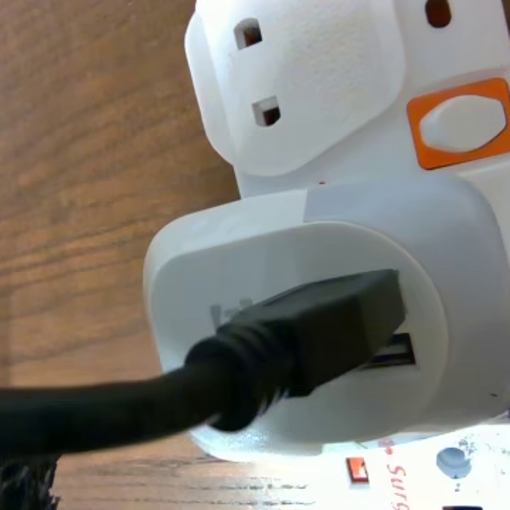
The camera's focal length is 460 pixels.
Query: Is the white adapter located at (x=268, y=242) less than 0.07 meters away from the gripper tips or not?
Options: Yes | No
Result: Yes
